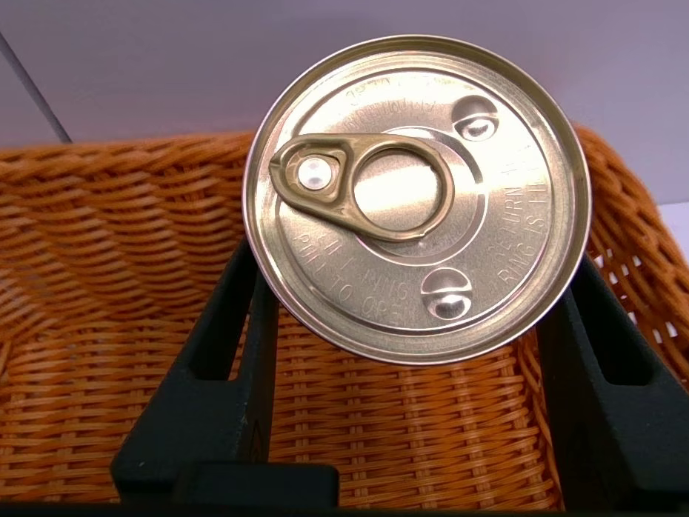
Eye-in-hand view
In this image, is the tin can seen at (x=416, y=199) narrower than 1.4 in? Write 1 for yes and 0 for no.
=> 0
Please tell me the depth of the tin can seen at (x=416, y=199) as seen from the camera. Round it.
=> Looks like 10 cm.
